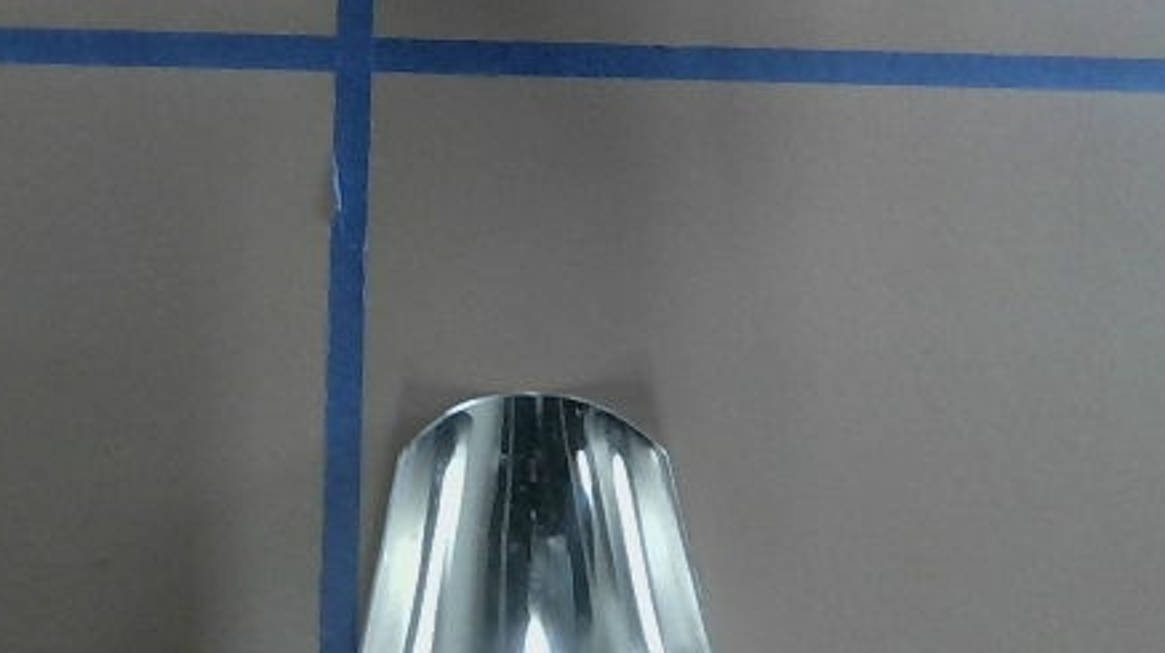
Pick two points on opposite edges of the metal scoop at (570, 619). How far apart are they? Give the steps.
Physical size ≈ 8.9 cm
Endpoints: (369, 619), (702, 619)
Apparent size = 702 - 369 = 333 px
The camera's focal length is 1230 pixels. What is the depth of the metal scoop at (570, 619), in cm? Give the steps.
Distance from the camera = focal length * physical size / apparent size = 1230 * 8.9 / 333 = 32.9 cm
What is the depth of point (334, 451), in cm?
33.8
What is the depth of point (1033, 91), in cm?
36.9
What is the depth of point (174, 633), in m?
0.33
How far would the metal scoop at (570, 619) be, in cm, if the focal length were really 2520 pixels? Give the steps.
Distance from the camera = focal length * physical size / apparent size = 2520 * 8.9 / 333 = 67.4 cm
